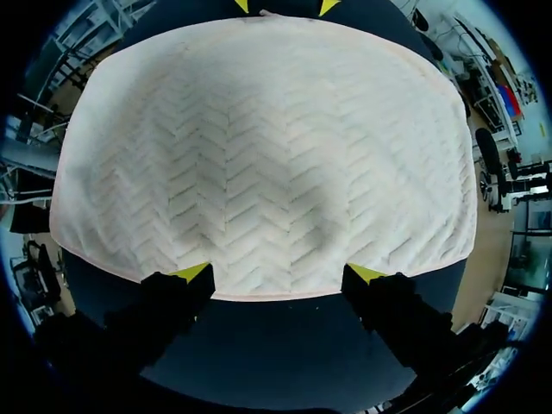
Which of these is closer to the viewer: the spot at pixel <180, 280> or the spot at pixel <286, 336>? spot at pixel <180, 280>
What distance separates the spot at pixel <150, 251> from the camera? (Unit: cm) 13.7
Let me know the depth of the spot at pixel <242, 257>. (Unit: cm) 14.2
How far away does the spot at pixel <157, 198> sit from the point where this was shot? (Unit: cm) 14.0
